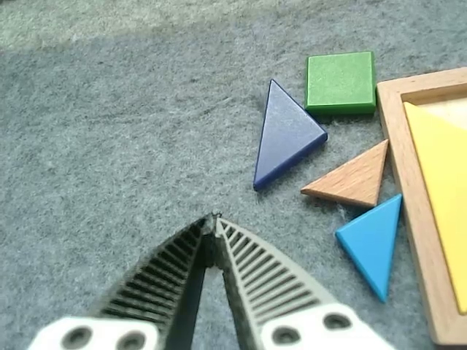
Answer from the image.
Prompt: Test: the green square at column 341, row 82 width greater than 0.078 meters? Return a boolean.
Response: false

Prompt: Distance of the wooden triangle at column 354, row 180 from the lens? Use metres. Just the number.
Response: 0.152

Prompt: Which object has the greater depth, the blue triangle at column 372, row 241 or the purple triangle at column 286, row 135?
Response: purple triangle

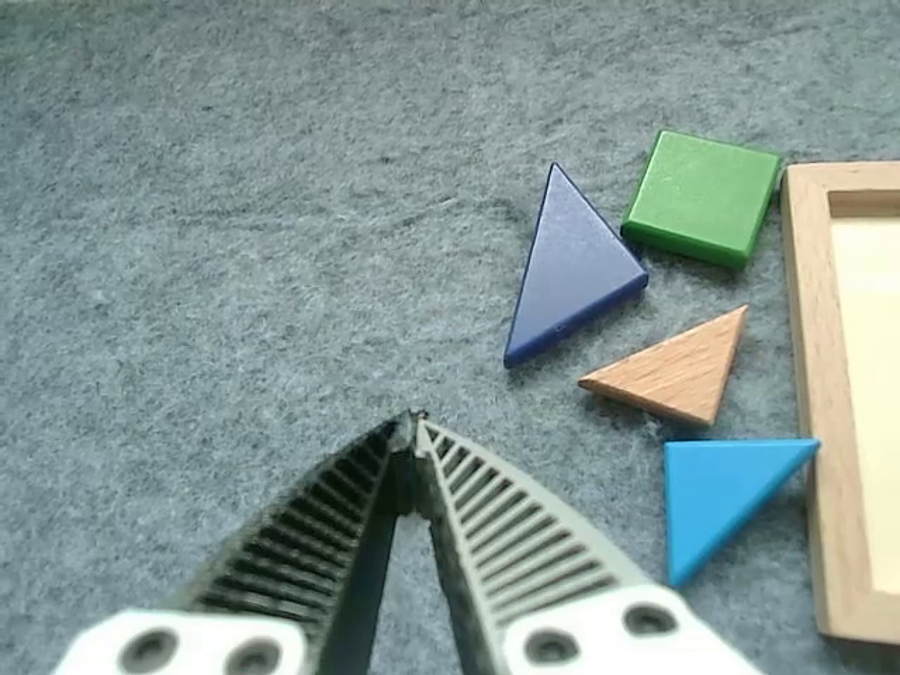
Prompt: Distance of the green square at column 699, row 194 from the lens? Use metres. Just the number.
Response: 0.176

